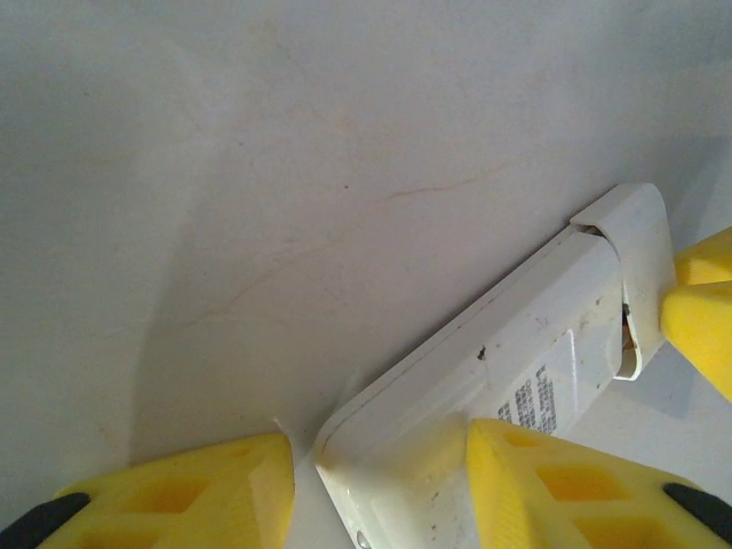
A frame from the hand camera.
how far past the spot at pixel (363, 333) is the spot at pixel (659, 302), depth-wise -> 47 millimeters
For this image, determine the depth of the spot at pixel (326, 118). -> 74 millimeters
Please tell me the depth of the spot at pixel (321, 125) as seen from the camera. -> 74 millimeters
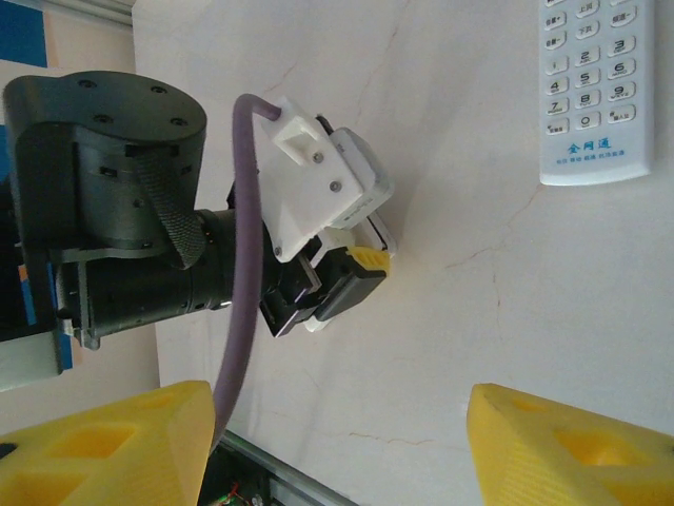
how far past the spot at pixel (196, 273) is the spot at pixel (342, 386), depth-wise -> 164 millimeters
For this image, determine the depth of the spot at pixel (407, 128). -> 309 millimeters
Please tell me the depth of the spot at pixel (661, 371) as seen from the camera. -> 202 millimeters
